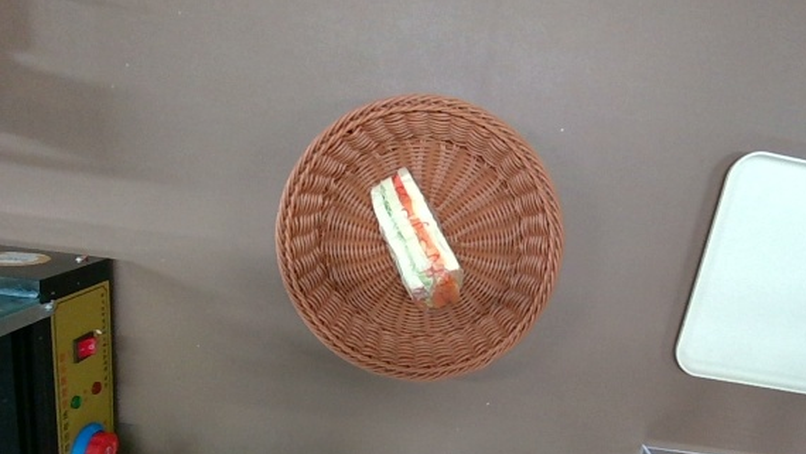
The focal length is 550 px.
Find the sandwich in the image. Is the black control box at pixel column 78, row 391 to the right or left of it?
Left

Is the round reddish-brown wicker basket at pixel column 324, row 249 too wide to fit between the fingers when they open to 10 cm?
Yes

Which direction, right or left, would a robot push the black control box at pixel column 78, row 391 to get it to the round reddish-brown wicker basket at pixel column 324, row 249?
Right

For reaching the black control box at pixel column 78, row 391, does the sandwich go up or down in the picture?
Down

